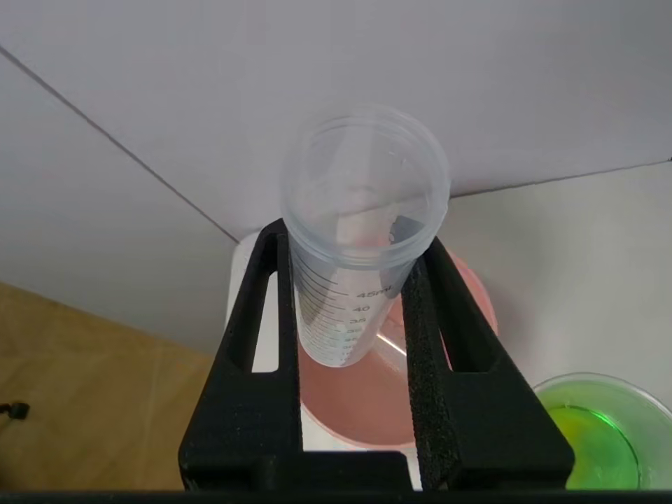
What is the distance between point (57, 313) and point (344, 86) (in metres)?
1.696

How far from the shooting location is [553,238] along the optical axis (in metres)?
0.380

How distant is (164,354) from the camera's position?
1358mm

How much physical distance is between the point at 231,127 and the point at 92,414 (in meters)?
1.381

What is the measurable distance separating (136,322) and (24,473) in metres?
1.011

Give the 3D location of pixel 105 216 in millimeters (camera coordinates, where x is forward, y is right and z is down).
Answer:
(435, -231, -35)

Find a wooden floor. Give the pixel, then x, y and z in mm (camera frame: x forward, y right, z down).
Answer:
(38,413), at (1437, -992, 539)

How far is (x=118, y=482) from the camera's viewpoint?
1234mm

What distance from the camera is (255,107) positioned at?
306 mm

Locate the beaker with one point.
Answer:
[612, 434]

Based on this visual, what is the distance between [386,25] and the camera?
25.0cm

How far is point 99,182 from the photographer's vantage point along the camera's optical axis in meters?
0.379

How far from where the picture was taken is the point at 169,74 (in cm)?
27.5

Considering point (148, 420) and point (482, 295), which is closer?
point (482, 295)

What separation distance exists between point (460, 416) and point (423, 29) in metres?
0.237

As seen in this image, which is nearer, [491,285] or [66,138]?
[66,138]

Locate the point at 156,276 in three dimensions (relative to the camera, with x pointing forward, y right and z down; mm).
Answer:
(590, -241, 32)

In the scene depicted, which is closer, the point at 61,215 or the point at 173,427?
the point at 61,215

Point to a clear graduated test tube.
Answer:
[363,203]

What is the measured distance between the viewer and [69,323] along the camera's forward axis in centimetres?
155.5
